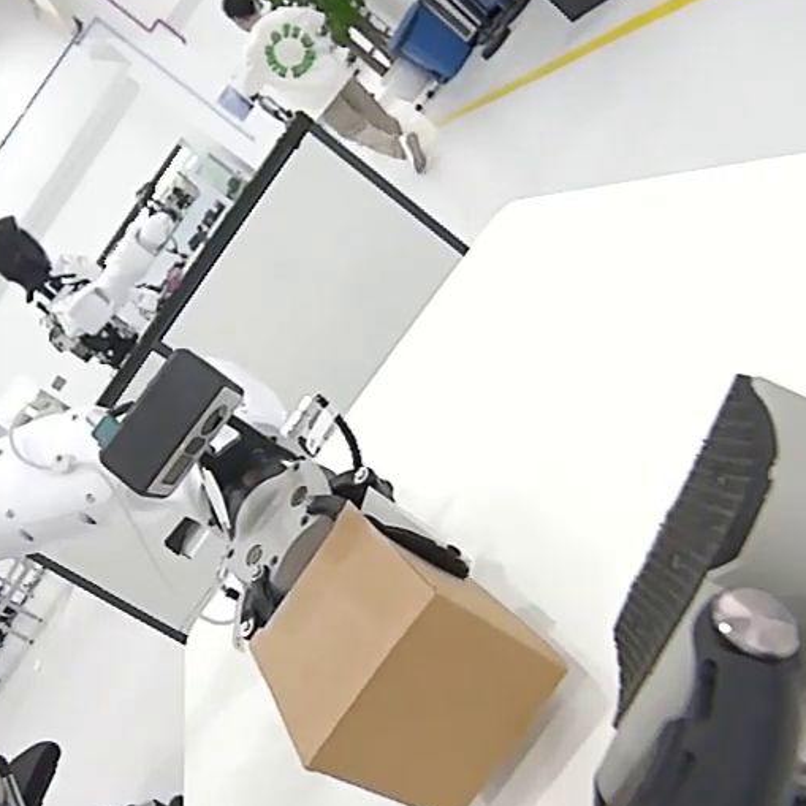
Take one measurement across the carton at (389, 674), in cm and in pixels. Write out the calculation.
Physical size ≈ 12.4 cm
Endpoints: (282, 605), (520, 759)
Apparent size = √((520 - 282)² + (759 - 605)²) = 283 px
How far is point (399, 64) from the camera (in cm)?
459.5
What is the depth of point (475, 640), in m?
0.280
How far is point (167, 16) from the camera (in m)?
5.273
